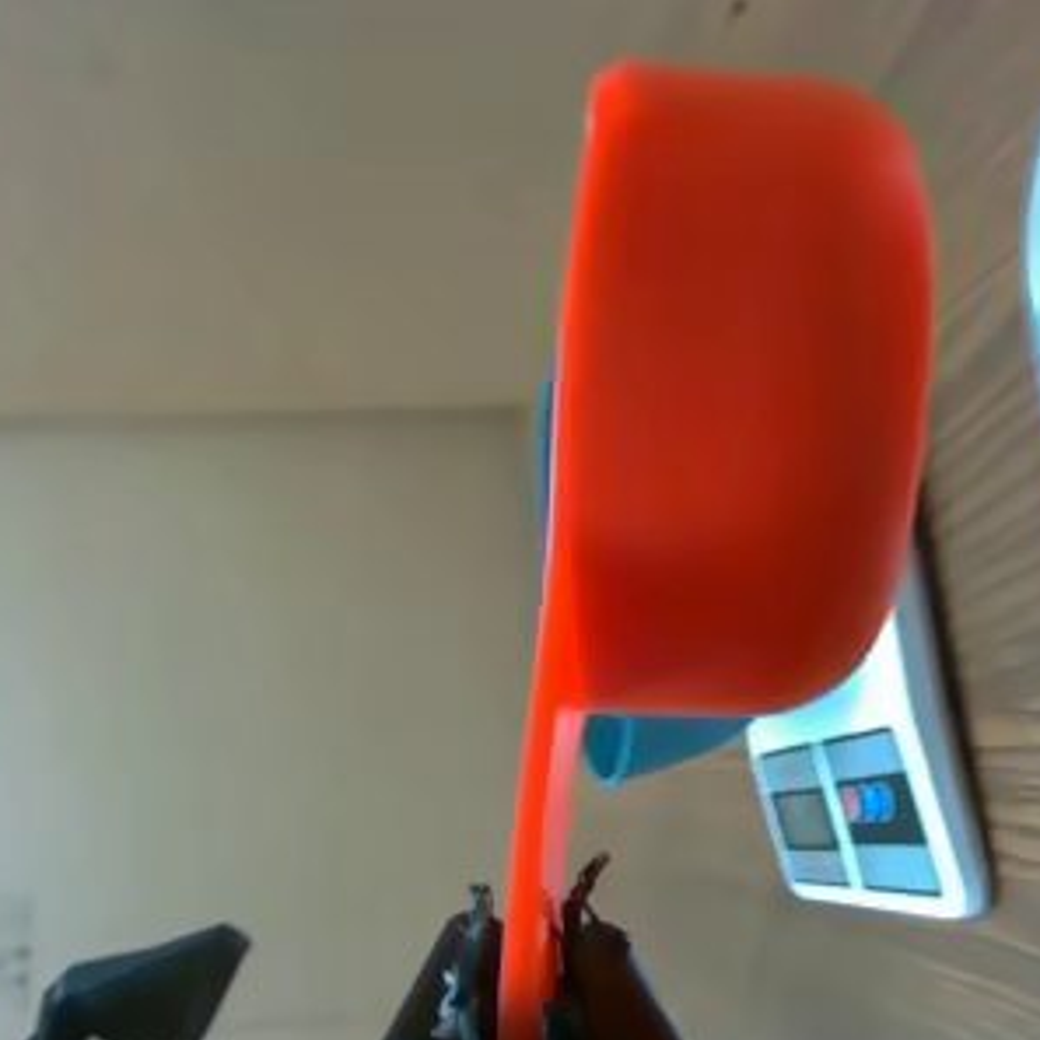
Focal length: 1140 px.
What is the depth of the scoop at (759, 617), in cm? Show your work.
Actual size ≈ 2.9 cm
Endpoints: (545, 596), (876, 629)
Apparent size = sqrt((876 - 545)^2 + (629 - 596)^2) = 333 px
Distance = focal length * actual size / apparent size = 1140 * 2.9 / 333 = 9.9 cm
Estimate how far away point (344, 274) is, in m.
0.856
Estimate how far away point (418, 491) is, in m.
1.209
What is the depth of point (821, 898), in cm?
46.0
